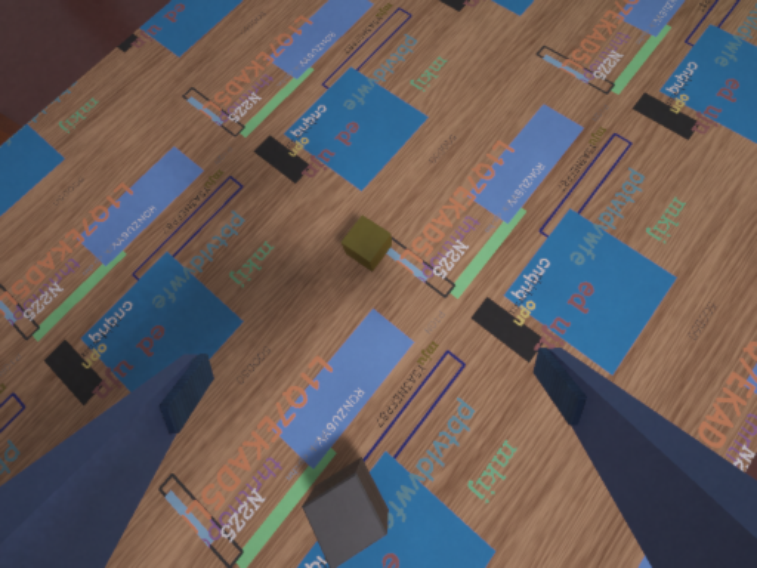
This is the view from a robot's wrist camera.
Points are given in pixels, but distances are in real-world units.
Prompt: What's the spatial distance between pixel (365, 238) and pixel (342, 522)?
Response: about 0.172 m

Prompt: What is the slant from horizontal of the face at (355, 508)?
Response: about 0 degrees

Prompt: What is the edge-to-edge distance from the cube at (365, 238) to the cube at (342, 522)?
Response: about 0.129 m

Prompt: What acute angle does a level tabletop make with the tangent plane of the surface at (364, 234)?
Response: about 0 degrees

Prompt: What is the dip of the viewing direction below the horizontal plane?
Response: about 76 degrees

